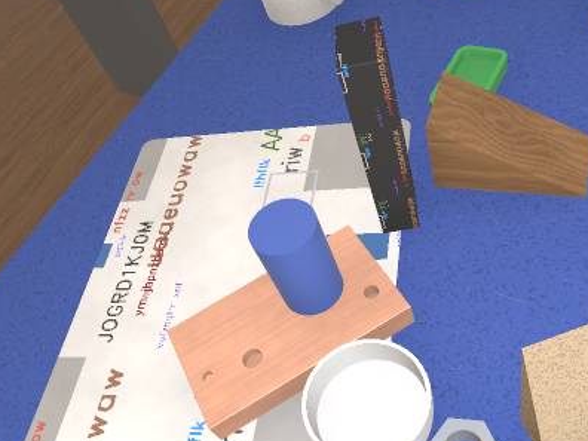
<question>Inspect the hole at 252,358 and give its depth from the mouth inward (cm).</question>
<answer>0.6</answer>
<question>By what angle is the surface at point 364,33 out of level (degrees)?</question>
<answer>0</answer>
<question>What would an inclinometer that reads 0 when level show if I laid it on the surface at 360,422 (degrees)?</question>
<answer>0</answer>
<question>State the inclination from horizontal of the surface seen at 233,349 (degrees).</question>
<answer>0</answer>
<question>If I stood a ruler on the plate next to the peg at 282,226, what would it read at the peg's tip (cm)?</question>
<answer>6.4</answer>
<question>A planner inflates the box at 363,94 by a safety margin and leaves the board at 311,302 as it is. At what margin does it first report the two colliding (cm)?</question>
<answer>1.9</answer>
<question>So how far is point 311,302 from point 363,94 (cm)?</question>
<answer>12.1</answer>
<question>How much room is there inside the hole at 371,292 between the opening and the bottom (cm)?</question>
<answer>0.9</answer>
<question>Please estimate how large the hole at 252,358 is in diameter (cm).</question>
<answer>1.3</answer>
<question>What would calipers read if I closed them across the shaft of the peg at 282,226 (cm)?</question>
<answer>3.9</answer>
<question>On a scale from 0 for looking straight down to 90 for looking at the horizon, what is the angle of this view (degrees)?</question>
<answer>43</answer>
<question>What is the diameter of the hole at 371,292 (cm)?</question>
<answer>1.0</answer>
